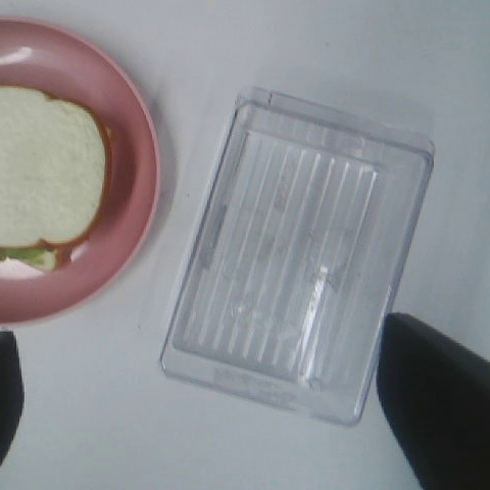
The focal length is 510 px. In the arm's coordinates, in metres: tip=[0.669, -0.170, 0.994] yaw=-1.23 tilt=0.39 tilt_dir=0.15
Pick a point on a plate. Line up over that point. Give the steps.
Plate: pixel (3, 51)
Where the gripper would land: (155, 276)
Offset right in the image ≈ -0.106 m
Offset up in the image ≈ 0.154 m
Image right, in the arm's axes = (cos(yaw), sin(yaw)) = (cos(-1.23), sin(-1.23)) = (0.334, -0.942)
Image up, in the arm's axes = (-sin(yaw), cos(yaw)) = (0.942, 0.334)
Move = offset right · image right + offset up · image up = -0.106 · (0.334, -0.942) + 0.154 · (0.942, 0.334) = (0.110, 0.151) m
New position = tip + move = (0.669, -0.170) + (0.110, 0.151) = (0.779, -0.019) m
Length of the move = √(0.110² + 0.151²) = 0.187 m
Lined up before the move (within 0.02 m)? 0.187 ≥ 0.02, so no
